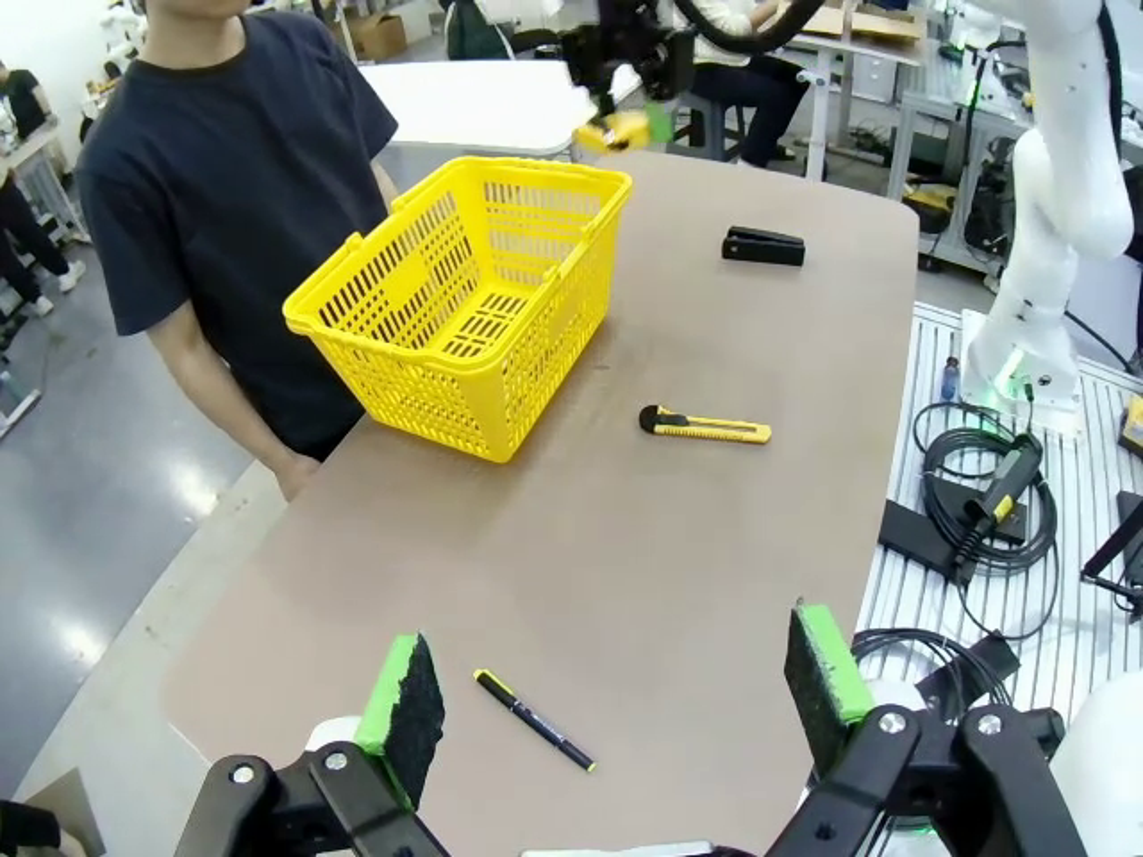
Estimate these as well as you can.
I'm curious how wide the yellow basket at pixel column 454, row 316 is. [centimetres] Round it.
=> 27 centimetres
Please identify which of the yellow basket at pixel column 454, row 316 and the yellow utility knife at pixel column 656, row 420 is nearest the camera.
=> the yellow utility knife
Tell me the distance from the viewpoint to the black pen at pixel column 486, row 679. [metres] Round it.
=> 0.53 metres
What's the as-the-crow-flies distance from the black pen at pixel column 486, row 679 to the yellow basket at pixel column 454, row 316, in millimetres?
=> 491 millimetres
